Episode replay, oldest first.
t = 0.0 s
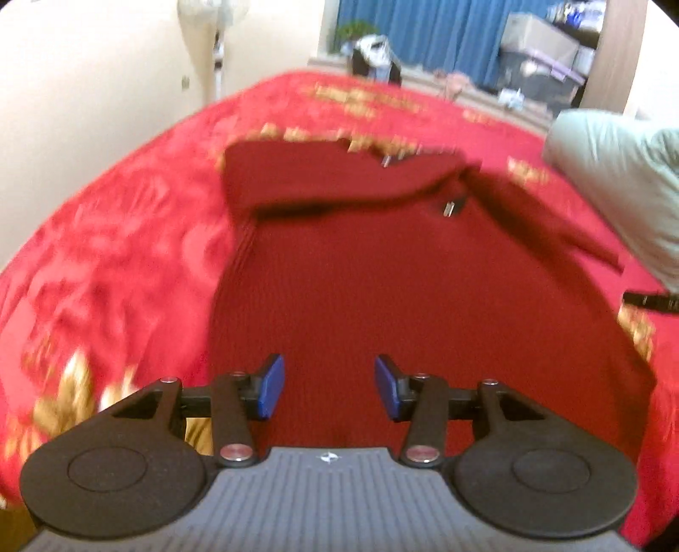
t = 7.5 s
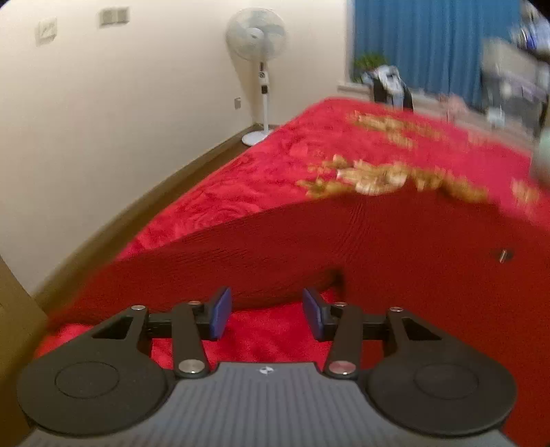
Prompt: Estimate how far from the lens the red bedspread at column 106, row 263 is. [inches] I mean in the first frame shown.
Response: roughly 10.9 in

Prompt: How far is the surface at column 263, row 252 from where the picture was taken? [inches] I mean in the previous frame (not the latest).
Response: roughly 12.0 in

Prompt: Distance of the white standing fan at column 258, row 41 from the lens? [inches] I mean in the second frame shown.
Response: roughly 56.2 in

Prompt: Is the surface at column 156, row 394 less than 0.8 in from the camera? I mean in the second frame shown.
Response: nope

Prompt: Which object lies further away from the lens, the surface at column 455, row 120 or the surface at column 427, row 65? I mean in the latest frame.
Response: the surface at column 427, row 65

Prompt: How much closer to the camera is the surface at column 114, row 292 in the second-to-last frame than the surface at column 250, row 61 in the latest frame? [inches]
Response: 54.6 in

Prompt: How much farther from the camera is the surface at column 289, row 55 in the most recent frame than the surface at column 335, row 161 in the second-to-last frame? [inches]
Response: 48.4 in

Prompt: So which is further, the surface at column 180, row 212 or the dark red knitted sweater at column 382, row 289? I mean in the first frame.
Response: the surface at column 180, row 212

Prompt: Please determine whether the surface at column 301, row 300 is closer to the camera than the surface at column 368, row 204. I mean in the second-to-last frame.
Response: yep

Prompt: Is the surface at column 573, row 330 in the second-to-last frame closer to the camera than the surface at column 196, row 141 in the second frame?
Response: yep

